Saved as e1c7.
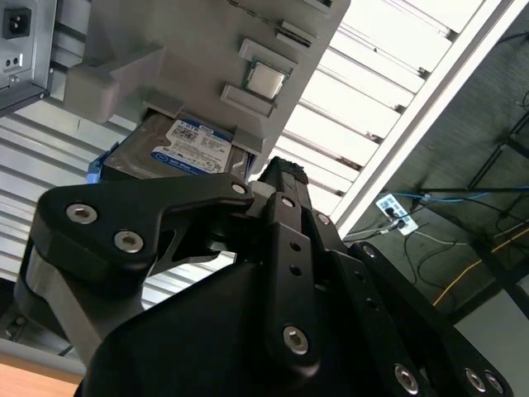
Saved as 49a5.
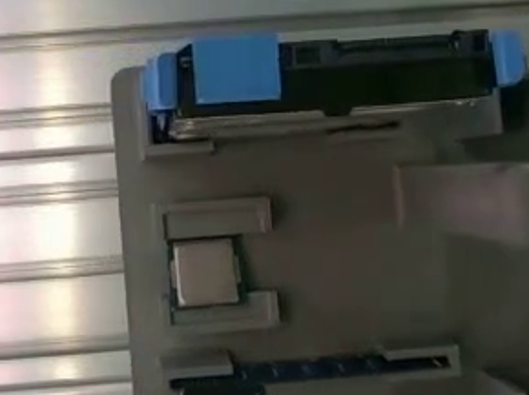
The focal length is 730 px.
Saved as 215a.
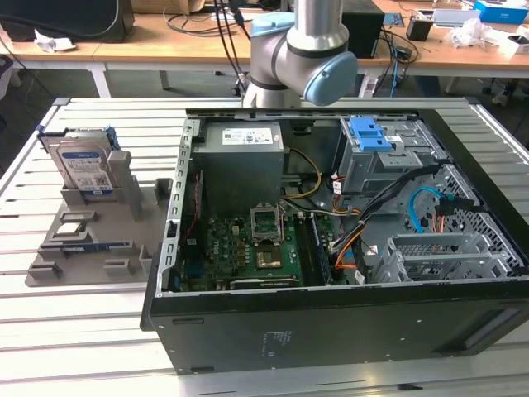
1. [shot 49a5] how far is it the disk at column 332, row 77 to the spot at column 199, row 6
Best guess: 0.170m.
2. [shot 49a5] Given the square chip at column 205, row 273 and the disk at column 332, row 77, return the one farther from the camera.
The square chip, I'd say.
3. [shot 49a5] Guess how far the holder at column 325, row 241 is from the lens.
Roughly 0.381m from the viewpoint.
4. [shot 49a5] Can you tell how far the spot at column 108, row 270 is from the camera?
I'd say 0.372m.
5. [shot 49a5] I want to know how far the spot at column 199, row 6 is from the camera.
Roughly 0.376m.
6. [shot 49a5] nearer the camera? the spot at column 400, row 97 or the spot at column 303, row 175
It looks like the spot at column 400, row 97 is nearer.
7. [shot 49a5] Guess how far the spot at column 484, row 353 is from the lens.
Around 0.397m.
